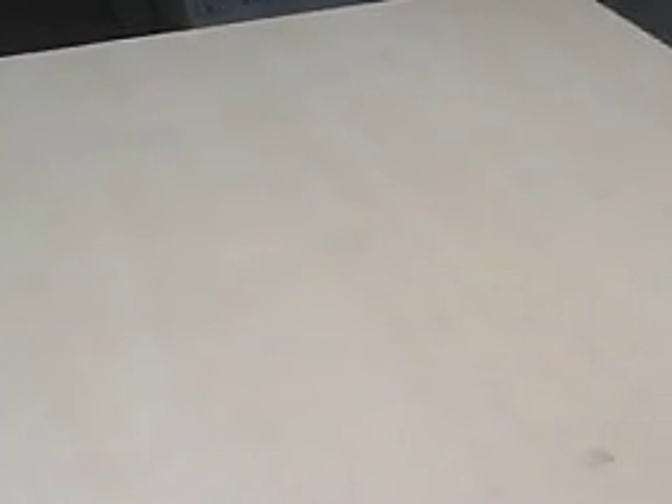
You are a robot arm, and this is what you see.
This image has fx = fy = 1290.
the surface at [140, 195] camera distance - 53.3 cm
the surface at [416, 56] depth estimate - 64.9 cm
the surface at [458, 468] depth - 36.7 cm
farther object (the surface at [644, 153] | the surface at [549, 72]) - the surface at [549, 72]
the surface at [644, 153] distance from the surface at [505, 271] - 11.3 cm
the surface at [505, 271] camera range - 46.2 cm
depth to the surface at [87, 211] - 52.5 cm
